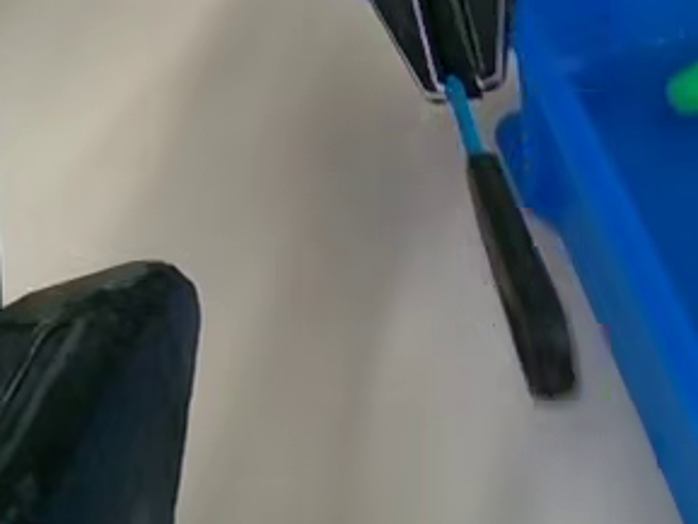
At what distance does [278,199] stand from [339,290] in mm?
45

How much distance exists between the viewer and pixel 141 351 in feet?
0.265

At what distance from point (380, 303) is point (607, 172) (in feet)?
0.322

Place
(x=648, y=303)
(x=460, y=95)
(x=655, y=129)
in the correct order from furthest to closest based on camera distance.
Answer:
(x=655, y=129) > (x=648, y=303) > (x=460, y=95)

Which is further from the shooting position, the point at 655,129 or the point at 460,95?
the point at 655,129

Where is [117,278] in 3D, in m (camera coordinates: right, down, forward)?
(-0.021, 0.001, 0.089)

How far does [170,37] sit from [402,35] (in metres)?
0.257

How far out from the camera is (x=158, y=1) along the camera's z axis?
39.6cm

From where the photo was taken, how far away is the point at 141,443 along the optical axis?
8.0 centimetres

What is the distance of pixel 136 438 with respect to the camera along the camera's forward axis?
0.078 m

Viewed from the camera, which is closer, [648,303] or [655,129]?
[648,303]

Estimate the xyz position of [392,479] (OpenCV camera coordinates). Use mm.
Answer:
(12, 60, 266)

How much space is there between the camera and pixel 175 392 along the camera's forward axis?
91mm

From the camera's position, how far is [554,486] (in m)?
0.253

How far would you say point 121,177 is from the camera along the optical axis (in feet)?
1.149

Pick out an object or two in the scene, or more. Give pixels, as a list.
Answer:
- net (520,276)

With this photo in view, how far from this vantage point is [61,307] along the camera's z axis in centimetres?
7.9

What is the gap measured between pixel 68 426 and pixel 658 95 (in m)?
0.276
